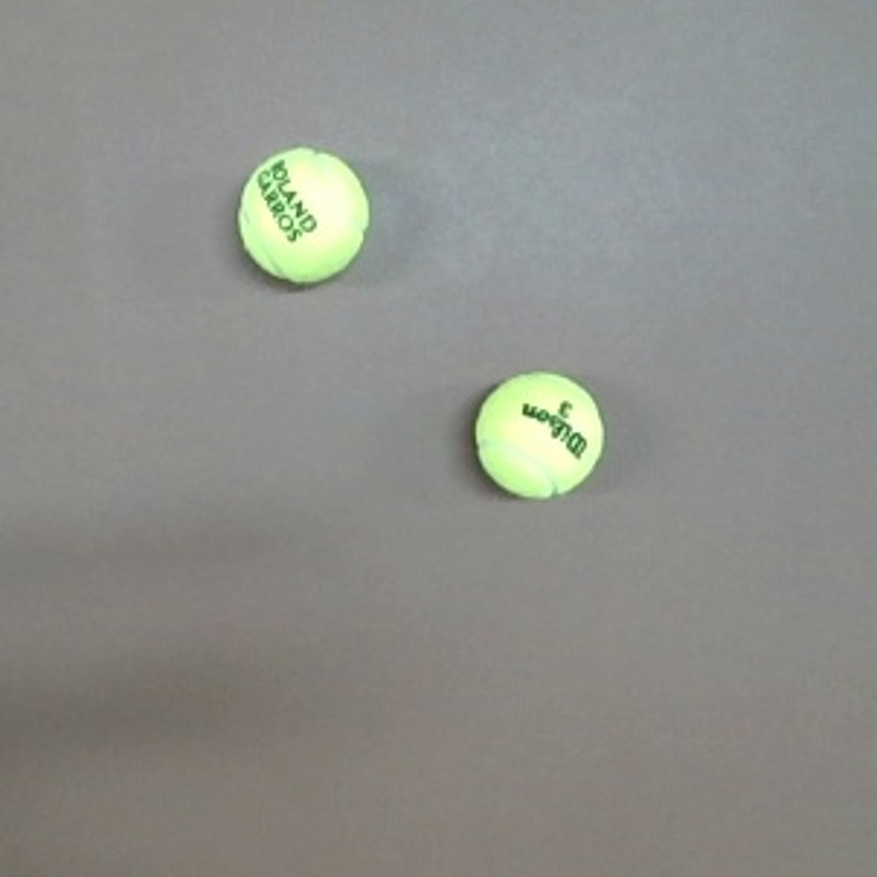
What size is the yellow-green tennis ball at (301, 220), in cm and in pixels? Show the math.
Actual span ≈ 6.5 cm
Opposite edges: (283, 276), (323, 155)
Apparent span = sqrt((323 - 283)^2 + (276 - 155)^2) = 127 px
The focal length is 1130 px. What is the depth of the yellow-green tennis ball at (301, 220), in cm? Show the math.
Depth = focal length * actual span / apparent span = 1130 * 6.5 / 127 = 57.8 cm
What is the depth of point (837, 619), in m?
0.66
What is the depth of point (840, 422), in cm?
64.2
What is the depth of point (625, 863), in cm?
68.5
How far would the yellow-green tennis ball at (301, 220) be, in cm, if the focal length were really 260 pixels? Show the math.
Depth = focal length * actual span / apparent span = 260 * 6.5 / 127 = 13.3 cm
